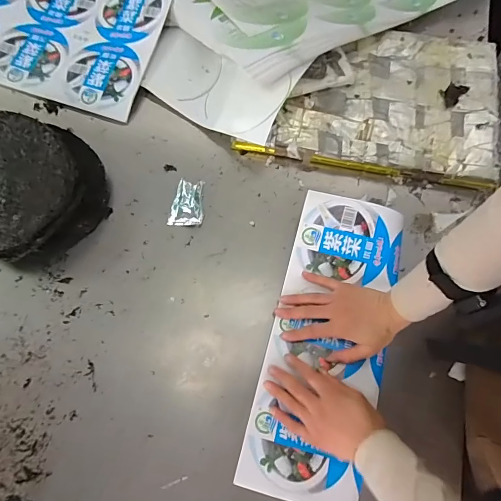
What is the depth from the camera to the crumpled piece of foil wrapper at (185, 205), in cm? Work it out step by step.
Edges: (182, 178), (182, 226)
True span across the line of sight ~ 7.6 cm
Span in the image = 226 - 178 = 48 px
Focal length ~ 380 px
Depth = focal length * true span / span in the image = 380 * 7.6 / 48 = 60.2 cm
